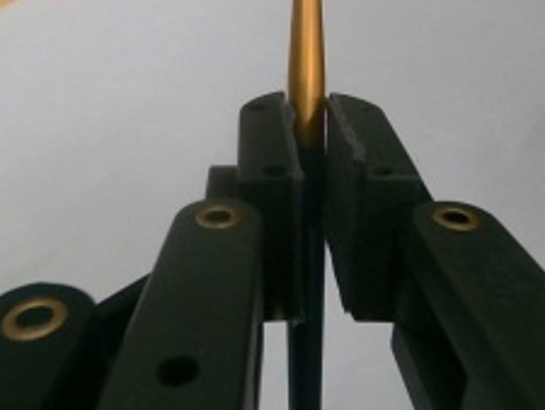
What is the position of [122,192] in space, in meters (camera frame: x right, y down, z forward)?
(-0.082, -0.007, 0.288)

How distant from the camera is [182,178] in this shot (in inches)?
11.73

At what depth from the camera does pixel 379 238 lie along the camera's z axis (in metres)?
0.085

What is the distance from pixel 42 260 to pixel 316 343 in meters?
0.195

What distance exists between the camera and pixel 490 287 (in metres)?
0.065

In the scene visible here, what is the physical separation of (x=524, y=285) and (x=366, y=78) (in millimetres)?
311

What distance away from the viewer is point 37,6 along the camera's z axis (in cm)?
36.1

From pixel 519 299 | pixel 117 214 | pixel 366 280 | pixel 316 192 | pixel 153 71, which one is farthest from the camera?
pixel 153 71

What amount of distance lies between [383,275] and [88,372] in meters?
0.048

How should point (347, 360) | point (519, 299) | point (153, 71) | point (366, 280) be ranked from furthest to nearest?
1. point (153, 71)
2. point (347, 360)
3. point (366, 280)
4. point (519, 299)

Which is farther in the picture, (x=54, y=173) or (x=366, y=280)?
(x=54, y=173)

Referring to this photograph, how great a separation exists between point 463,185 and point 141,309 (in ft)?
0.946

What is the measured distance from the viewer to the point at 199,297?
64 millimetres

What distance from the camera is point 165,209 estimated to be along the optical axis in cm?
28.6

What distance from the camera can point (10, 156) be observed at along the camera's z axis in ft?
0.960

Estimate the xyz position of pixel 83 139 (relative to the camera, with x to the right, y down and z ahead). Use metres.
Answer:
(-0.110, -0.038, 0.305)

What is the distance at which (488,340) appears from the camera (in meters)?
0.057

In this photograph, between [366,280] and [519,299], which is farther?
[366,280]

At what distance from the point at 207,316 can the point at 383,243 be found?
0.118ft

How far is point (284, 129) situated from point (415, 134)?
25.4 cm

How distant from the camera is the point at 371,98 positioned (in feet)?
1.147

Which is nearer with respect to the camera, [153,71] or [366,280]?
[366,280]

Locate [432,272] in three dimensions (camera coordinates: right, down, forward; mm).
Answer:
(22, 9, 71)
